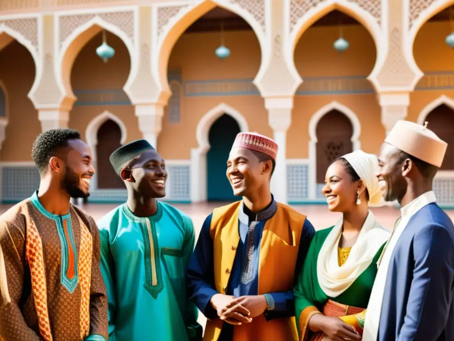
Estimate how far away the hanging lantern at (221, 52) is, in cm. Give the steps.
Edges: (214, 51), (230, 51)
True size ≈ 27.2 cm
Size in pixels = 230 - 214 = 16 px
Focal length ≈ 480 px
Depth = focal length · true size / size in pixels = 480 · 27.2 / 16 = 816.0 cm
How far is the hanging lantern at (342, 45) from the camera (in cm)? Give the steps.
Edges: (336, 49), (346, 40)
True size ≈ 24.0 cm
Size in pixels = √((346 - 336)² + (49 - 40)²) = 13 px
Depth = focal length · true size / size in pixels = 480 · 24.0 / 13 = 886.2 cm
